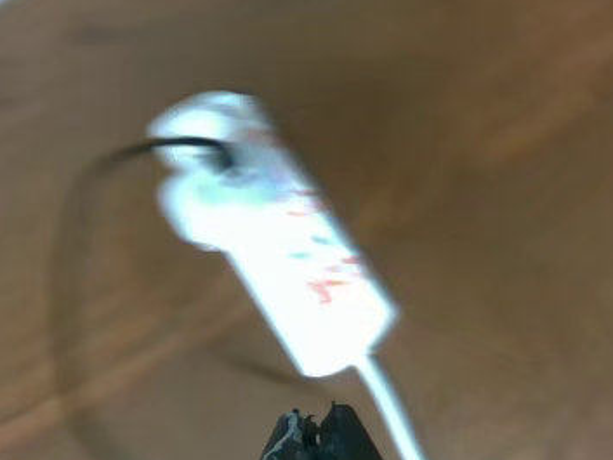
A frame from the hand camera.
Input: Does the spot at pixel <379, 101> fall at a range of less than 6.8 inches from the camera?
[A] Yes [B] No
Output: B
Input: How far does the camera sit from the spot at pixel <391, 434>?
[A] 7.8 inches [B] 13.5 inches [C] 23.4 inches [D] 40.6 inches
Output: B
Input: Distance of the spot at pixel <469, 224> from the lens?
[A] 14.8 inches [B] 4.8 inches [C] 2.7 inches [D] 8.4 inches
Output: A
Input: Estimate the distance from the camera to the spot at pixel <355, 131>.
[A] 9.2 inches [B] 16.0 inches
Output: B
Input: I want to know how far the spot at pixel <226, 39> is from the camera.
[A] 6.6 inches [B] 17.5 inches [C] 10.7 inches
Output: B
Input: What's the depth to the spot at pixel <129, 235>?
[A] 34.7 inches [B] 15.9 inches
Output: B
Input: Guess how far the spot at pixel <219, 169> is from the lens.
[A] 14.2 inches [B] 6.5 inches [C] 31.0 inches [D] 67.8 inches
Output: A
